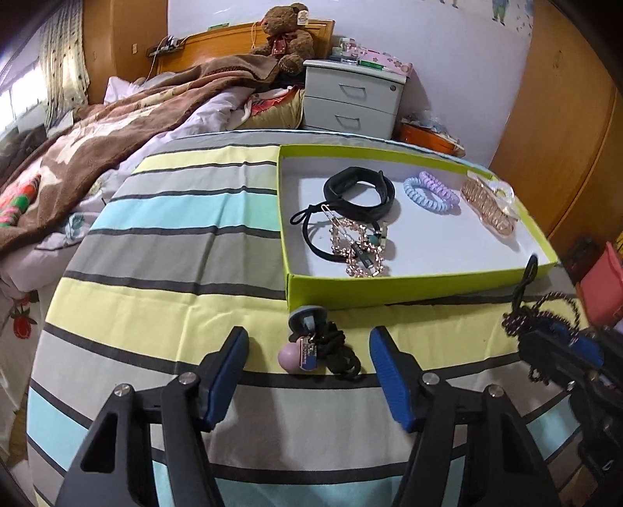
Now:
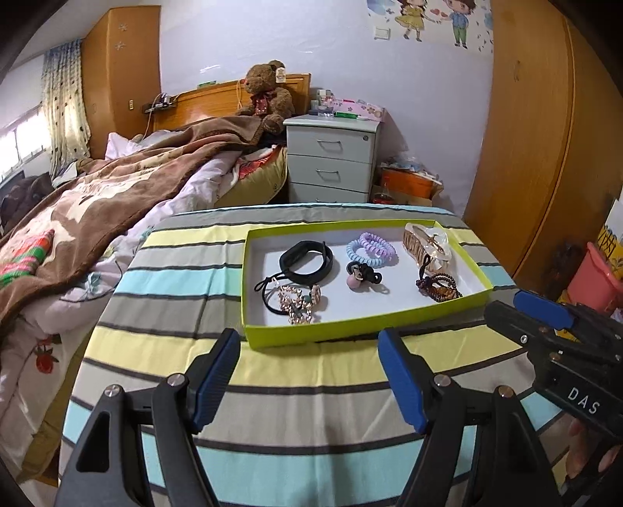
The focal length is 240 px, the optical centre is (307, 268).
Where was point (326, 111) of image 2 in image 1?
[350, 58]
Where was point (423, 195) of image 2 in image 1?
hidden
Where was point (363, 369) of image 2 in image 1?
[447, 344]
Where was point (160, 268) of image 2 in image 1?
[153, 194]
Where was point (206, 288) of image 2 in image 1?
[215, 218]
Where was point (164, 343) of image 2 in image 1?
[148, 299]
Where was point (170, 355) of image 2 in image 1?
[158, 318]
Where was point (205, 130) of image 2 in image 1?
[215, 67]
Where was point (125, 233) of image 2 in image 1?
[116, 167]
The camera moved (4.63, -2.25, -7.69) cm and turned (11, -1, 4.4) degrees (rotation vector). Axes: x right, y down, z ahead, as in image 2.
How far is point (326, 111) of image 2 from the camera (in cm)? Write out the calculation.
In image 1: (350, 58)
Lens distortion: too large to triangulate
Estimated depth ≈ 99.6 cm
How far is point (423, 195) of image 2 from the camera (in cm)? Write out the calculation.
In image 1: hidden, so can't triangulate
Estimated depth ≈ 111.6 cm
